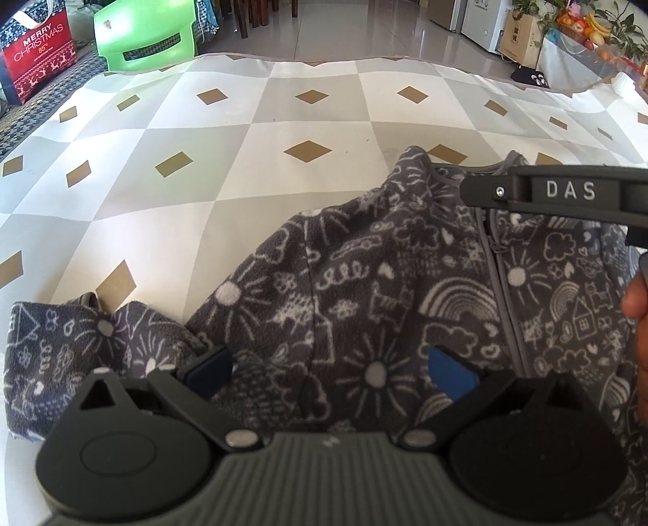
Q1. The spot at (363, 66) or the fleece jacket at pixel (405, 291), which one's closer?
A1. The fleece jacket at pixel (405, 291).

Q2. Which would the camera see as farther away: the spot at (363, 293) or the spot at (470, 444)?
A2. The spot at (363, 293).

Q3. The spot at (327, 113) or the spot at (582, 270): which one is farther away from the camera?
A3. The spot at (327, 113).

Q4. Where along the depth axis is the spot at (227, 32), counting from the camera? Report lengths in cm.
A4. 145.3 cm.

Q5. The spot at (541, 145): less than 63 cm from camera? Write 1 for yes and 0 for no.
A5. 1

